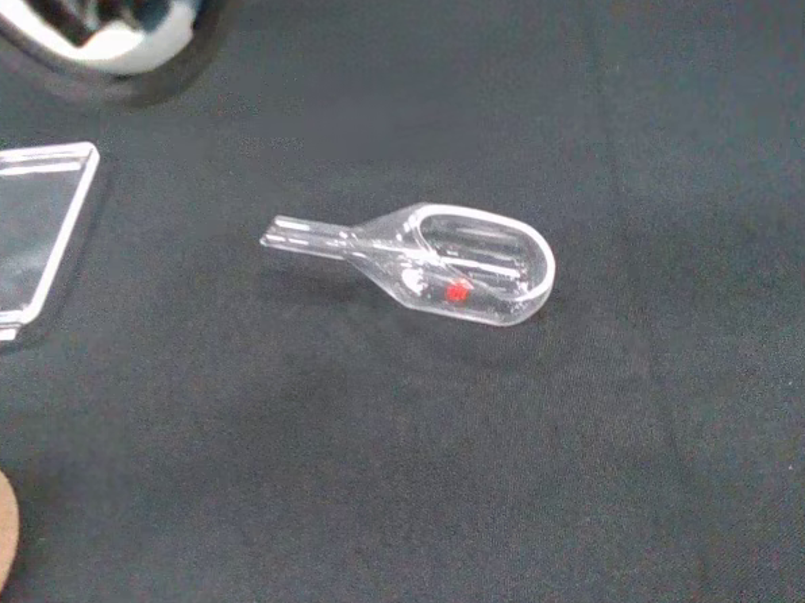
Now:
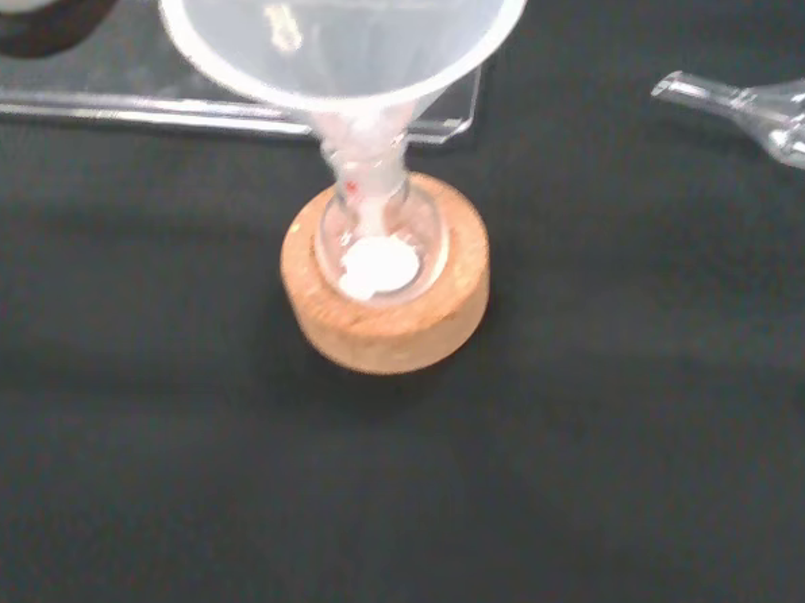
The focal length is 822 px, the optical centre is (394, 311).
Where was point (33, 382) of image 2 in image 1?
out of view
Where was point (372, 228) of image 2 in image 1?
out of view
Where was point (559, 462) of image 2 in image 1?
out of view
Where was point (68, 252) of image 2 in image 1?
out of view
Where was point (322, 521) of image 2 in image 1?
out of view
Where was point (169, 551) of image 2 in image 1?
out of view
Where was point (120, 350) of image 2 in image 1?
out of view
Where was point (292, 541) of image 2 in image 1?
out of view
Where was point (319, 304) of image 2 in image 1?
out of view
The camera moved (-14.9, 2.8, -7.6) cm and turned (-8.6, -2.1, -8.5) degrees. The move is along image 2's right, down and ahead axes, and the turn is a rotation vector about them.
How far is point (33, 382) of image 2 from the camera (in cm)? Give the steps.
Match in image 1: out of view, so can't triangulate
Depth by eye ≈ 32.5 cm
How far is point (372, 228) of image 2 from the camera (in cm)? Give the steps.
Match in image 1: out of view, so can't triangulate
Depth by eye ≈ 28.8 cm
